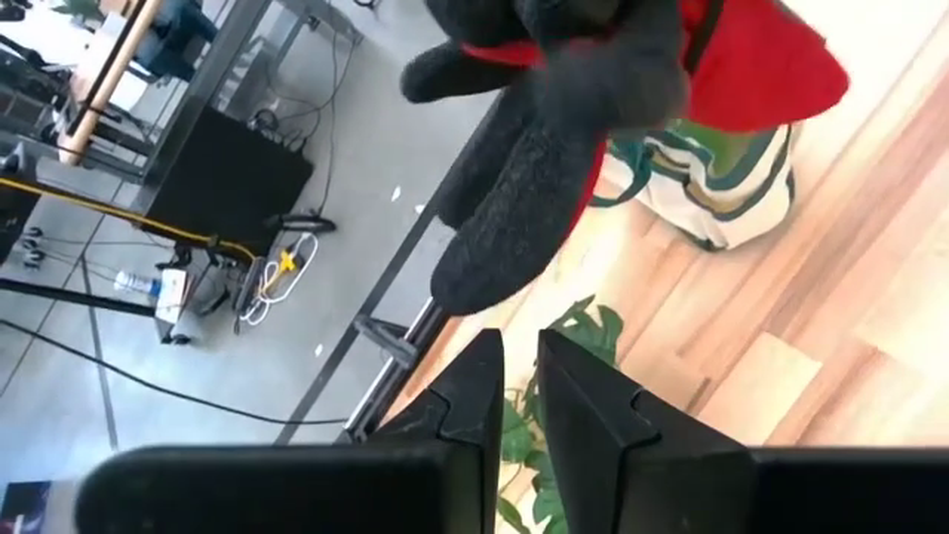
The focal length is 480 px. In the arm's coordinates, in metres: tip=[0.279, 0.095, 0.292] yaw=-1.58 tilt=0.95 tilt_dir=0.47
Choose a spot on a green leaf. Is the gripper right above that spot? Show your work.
Green leaf: at (515, 438)
Going straight down, the gripper lands at: (725, 455)
Error right in the image: about -0.117 m
Error up in the image: about 0.011 m
Image right, in the arm's axes = (cos(yaw), sin(yaw)) = (cos(-1.58), sin(-1.58)) = (-0.009, -1.000)
Image up, in the arm's axes = (-sin(yaw), cos(yaw)) = (1.000, -0.009)
Move = error right * image right + error up * image up = -0.117 * (-0.009, -1.000) + 0.011 * (1.000, -0.009) = (0.012, 0.117) m
Target = tip + move = (0.279, 0.095) + (0.012, 0.117) = (0.291, 0.212) m
Distance to move = sqrt(0.012^2 + 0.117^2) = 0.118 m
Lined up (within 0.02 m)? 0.118 >= 0.02, so no
